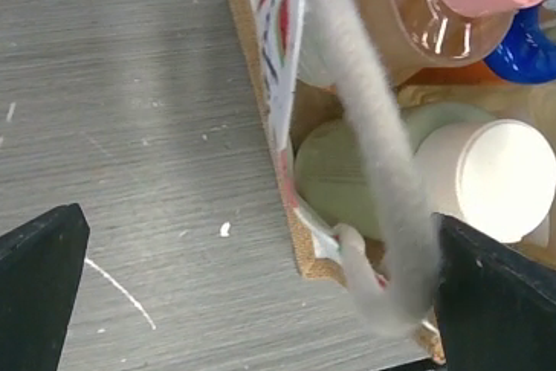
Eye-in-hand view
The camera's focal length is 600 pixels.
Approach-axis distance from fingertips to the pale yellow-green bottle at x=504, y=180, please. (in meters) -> ~0.053 m.
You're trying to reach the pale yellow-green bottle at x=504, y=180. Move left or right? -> Right.
